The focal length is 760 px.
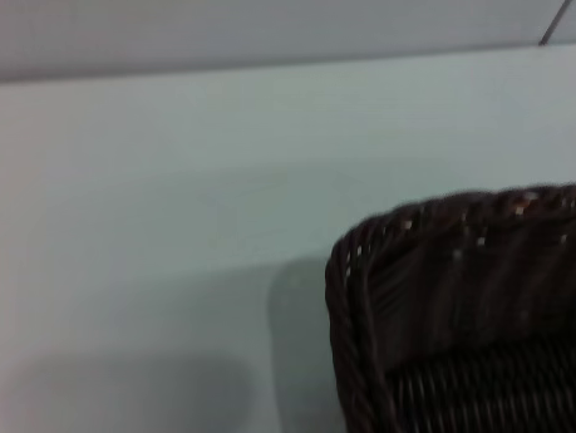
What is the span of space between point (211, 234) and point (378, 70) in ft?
0.574

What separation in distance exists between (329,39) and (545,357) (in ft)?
0.796

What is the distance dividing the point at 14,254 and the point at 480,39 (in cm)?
34.6

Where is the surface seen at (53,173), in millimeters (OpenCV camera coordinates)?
(-137, -25, 447)

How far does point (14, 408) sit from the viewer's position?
1.216 feet

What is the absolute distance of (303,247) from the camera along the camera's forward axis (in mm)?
439

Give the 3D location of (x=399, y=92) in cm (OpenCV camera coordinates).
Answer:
(7.5, -8.3, 51.4)

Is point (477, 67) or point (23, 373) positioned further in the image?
point (477, 67)

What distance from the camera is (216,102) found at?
49.1 centimetres

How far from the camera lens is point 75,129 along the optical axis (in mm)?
466

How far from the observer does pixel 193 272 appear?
1.385 ft

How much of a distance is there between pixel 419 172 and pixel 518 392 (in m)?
0.145

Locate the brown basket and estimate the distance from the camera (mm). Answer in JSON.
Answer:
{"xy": [515, 365], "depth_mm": 424}

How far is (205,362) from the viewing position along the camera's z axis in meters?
0.395

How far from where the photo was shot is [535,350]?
43.1cm

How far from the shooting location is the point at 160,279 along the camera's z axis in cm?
41.7
